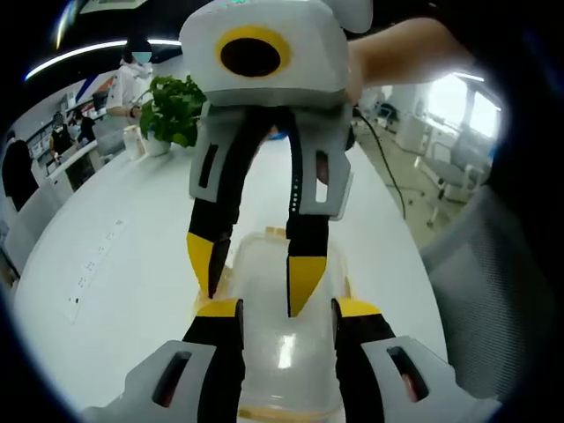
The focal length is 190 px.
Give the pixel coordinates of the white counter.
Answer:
(115, 264)

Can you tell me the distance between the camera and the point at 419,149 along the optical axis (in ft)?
8.268

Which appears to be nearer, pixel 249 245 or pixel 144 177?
pixel 249 245

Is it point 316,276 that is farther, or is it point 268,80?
point 316,276

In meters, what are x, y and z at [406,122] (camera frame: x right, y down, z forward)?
(1.982, -1.477, 2.380)

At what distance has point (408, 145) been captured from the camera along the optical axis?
258.7cm

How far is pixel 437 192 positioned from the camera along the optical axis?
1.749 m

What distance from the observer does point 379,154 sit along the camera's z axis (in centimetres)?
235.1

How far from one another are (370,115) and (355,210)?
3.626m

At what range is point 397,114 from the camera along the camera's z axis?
2.729 meters

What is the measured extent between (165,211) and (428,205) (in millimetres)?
2129

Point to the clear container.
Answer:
[285, 352]

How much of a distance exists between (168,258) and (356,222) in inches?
12.72

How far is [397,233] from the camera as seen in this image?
29.8cm

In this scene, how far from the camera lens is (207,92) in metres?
0.080

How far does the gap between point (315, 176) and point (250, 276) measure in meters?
0.184

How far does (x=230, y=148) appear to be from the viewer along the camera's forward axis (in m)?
0.102

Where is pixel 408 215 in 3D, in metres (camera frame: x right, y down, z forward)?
(1.094, 0.033, 1.435)

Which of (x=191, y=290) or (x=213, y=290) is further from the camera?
(x=191, y=290)
